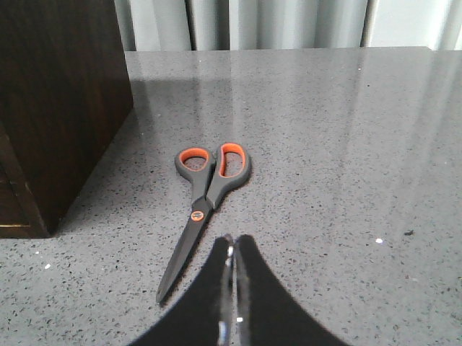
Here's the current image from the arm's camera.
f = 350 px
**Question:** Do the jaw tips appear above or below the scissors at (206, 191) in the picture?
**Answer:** below

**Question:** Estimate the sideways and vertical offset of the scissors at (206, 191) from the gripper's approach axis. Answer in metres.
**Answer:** 0.02 m to the left and 0.07 m down

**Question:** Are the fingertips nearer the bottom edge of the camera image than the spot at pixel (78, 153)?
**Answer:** yes

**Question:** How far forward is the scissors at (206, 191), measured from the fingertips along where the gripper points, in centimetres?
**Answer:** 20 cm

